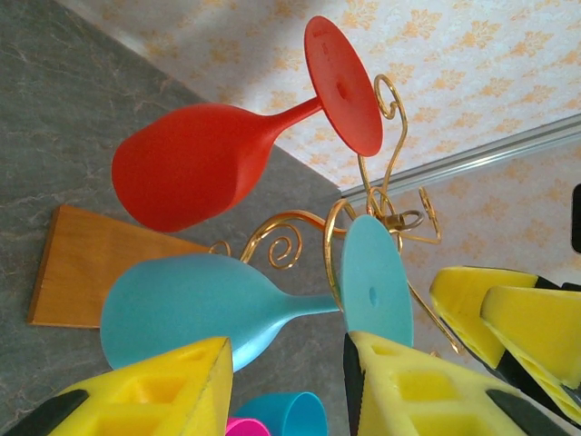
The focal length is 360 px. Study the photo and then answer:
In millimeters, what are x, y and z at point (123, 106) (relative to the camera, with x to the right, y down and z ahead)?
(-222, -152, 482)

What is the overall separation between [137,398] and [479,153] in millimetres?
897

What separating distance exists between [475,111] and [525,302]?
668 millimetres

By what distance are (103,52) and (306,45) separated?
43.7cm

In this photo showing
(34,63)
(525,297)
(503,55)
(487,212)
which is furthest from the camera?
(487,212)

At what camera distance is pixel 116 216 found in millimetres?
436

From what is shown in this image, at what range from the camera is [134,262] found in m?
0.418

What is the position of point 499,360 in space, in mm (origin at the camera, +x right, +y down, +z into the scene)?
(121, 80, 200)

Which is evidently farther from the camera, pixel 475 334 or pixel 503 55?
pixel 503 55

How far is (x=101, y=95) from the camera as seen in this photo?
0.459 metres

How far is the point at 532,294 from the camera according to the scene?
140 millimetres

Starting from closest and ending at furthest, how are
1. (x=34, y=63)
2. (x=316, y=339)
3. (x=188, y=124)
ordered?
(x=188, y=124) < (x=34, y=63) < (x=316, y=339)

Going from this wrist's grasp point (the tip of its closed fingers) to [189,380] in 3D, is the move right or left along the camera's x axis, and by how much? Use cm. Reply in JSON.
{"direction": "left", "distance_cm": 2.0}

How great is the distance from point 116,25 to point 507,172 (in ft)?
2.634

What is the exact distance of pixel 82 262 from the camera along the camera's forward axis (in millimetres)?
370

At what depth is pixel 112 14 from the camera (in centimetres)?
46.6

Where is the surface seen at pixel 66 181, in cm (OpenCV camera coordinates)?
(-24.6, -4.2, 39.8)

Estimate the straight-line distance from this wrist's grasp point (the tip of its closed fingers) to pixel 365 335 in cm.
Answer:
2.0

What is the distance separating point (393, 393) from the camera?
6.2 cm

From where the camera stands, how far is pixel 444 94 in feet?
2.116

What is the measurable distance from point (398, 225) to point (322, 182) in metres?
0.666

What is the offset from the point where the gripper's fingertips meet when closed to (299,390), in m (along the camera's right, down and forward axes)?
(0.022, 0.270, 0.538)

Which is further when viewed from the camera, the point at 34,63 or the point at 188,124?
the point at 34,63

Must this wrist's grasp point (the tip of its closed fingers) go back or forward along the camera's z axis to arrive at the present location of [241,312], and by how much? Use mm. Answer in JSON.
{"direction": "forward", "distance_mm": 93}

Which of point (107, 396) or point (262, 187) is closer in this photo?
point (107, 396)

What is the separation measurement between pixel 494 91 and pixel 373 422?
73.3 centimetres

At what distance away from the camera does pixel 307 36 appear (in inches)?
6.27
